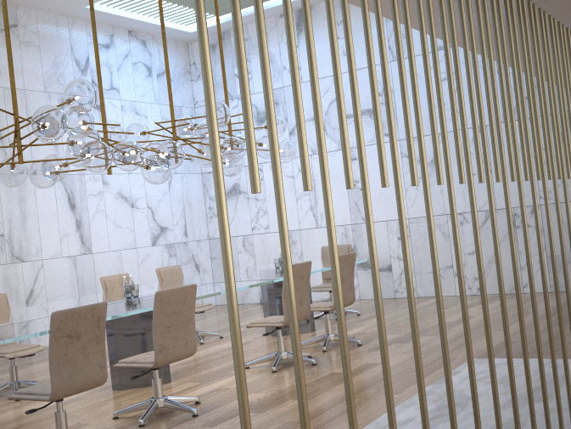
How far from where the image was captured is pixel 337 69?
2144mm

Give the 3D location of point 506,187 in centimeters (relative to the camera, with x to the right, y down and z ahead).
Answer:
(99, -12, 345)

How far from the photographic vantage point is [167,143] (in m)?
7.14

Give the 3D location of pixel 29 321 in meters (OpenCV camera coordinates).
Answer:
(-2.05, 0.86, 5.90)

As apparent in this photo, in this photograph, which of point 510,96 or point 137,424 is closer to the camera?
point 510,96

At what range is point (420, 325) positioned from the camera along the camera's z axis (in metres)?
9.11

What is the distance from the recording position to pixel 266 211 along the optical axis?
1344 centimetres

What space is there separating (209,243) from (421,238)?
4166 millimetres

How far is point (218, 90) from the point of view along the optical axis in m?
13.9

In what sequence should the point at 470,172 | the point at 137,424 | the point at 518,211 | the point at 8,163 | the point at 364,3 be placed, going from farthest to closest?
the point at 518,211 → the point at 8,163 → the point at 137,424 → the point at 470,172 → the point at 364,3

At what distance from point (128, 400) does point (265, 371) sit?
138 cm

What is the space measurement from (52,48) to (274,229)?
485 cm

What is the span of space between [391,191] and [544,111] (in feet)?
26.2

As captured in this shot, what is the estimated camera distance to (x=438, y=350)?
7.44 m

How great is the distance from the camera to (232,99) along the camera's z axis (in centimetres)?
1371

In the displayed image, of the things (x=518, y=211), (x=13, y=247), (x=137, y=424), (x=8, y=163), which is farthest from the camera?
(x=518, y=211)

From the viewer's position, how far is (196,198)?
549 inches

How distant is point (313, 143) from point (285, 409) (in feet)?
25.2

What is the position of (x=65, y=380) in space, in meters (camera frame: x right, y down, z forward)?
(-1.43, 1.08, 4.81)

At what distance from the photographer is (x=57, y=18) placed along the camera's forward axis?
1145cm

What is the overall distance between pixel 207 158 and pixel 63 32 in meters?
4.51

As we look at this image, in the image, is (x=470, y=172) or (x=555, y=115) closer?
(x=470, y=172)
